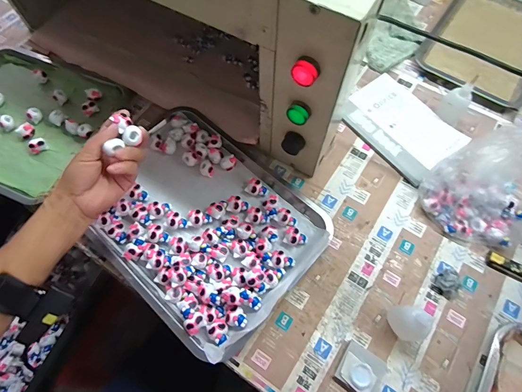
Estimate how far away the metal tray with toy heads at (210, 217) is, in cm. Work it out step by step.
Endpoints: (150, 141), (308, 269)
Real size ≈ 30.7 cm
Size in pixels = sqrt((308 - 150)^2 + (269 - 141)^2) = 203 px
Focal length ≈ 320 px
Distance = focal length * real size / size in pixels = 320 * 30.7 / 203 = 48.4 cm
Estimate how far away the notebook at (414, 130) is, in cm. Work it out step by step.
Endpoints: (359, 89), (441, 160)
Real size ≈ 19.3 cm
Size in pixels = sqrt((441 - 359)^2 + (160 - 89)^2) = 108 px
Distance = focal length * real size / size in pixels = 320 * 19.3 / 108 = 57.2 cm
